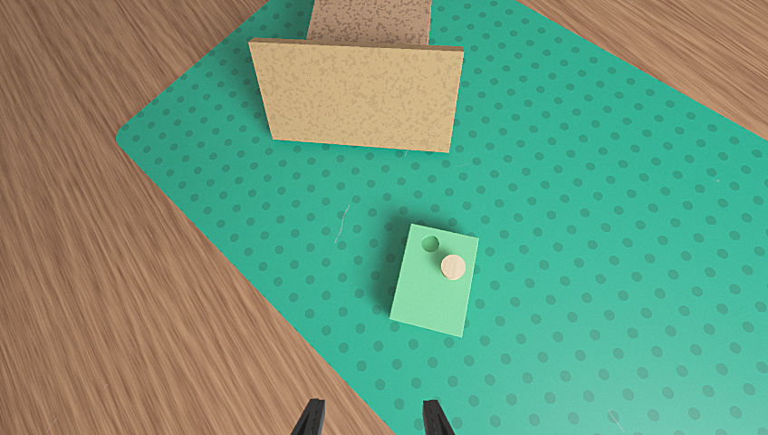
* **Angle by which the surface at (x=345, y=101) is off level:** 59°
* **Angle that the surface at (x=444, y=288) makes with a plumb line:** 90°
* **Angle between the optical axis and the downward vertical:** 17°
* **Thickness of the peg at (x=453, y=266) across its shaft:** 1.6 cm
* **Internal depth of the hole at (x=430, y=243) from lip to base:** 0.4 cm
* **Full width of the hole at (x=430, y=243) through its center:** 1.2 cm
